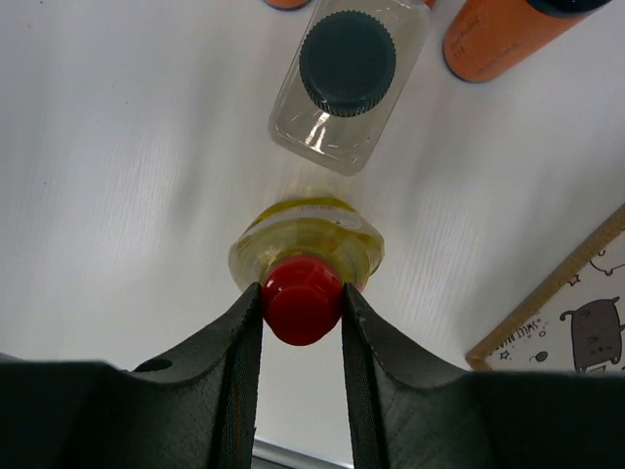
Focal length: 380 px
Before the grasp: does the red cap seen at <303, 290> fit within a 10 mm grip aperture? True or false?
false
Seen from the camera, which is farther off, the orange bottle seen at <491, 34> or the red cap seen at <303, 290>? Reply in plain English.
The orange bottle is further away.
